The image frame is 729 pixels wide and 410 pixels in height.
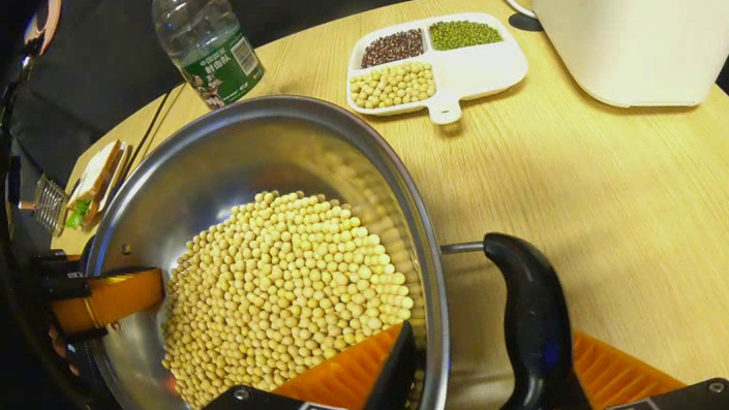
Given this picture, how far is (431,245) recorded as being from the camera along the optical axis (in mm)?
103

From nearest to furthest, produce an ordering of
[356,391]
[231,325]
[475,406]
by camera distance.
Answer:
[356,391] → [475,406] → [231,325]

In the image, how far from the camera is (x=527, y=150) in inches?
7.36

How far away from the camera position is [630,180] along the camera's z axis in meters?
0.148

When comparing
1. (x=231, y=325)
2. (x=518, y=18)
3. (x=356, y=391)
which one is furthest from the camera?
(x=518, y=18)

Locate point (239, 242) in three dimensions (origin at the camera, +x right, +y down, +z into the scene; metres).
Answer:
(-0.084, 0.026, 0.212)

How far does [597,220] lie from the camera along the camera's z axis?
145 millimetres

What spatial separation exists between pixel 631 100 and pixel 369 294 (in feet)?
0.698

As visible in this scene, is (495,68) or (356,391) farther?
(495,68)

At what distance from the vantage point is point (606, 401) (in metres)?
0.059

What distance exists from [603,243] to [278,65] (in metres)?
0.389

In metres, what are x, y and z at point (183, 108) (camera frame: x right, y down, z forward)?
(-0.263, -0.145, 0.407)

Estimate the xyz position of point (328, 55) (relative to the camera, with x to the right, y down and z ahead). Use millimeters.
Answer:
(-50, -183, 342)

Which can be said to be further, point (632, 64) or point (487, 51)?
point (487, 51)

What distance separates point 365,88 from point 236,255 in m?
0.165

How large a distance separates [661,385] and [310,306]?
16.1 cm

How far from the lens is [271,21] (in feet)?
1.538

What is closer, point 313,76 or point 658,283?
point 658,283

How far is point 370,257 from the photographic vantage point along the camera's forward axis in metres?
0.177

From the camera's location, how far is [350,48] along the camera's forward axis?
337 mm

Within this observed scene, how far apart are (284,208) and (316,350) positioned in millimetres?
99

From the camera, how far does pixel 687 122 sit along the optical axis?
150 millimetres

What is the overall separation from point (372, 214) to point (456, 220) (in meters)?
0.046
